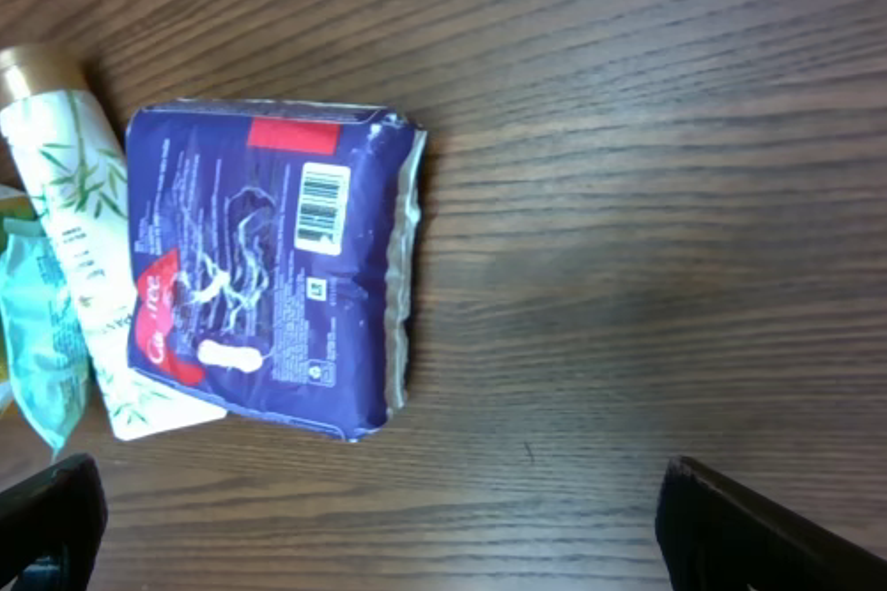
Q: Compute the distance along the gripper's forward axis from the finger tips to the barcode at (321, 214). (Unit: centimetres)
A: Something like 13.5 centimetres.
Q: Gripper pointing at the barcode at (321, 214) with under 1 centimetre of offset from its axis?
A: Nope
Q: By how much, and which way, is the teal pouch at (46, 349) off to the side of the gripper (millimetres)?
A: Maybe 176 millimetres to the left.
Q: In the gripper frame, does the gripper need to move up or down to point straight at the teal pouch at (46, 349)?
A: It's down in the gripper's frame.
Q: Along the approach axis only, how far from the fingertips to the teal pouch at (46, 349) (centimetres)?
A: That'd be 18.6 centimetres.
